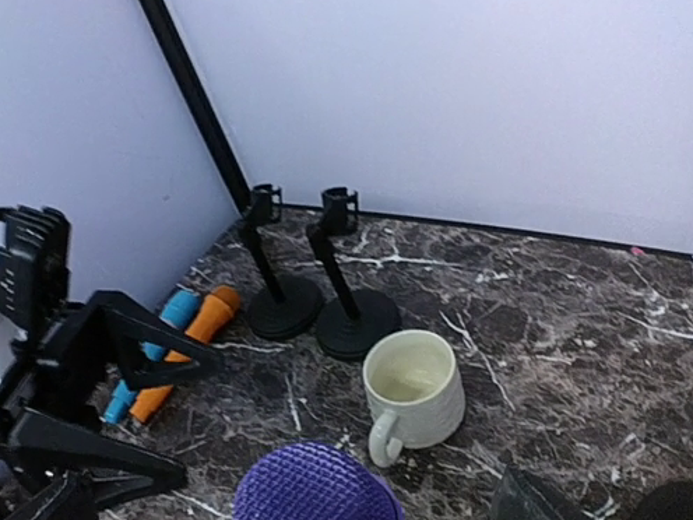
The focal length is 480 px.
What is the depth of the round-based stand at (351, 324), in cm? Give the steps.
True size ~ 11.0 cm
Edge pixels: (322, 349), (387, 296)
Size in pixels = sqrt((387 - 322)**2 + (349 - 296)**2) = 84 px
Depth = focal length * true size / size in pixels = 480 * 11.0 / 84 = 62.9 cm
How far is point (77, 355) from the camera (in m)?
0.237
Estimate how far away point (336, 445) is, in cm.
49.8
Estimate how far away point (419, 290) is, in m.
0.630
